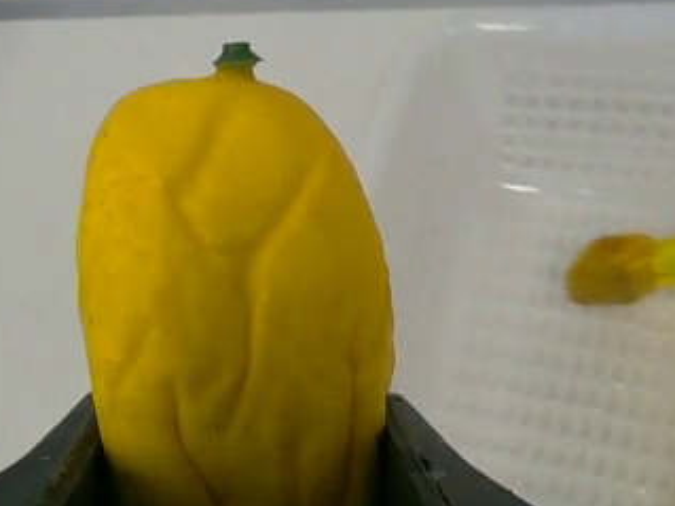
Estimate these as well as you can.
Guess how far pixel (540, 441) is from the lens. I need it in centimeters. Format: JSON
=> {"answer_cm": 40.8}
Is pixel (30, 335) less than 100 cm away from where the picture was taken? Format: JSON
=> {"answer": true}
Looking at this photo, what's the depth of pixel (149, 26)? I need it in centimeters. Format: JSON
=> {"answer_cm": 59.0}
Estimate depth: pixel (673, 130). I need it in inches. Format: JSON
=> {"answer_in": 16.3}
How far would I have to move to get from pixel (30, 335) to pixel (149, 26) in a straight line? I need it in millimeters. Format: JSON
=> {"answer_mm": 237}
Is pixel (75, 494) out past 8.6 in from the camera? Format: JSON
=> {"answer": false}
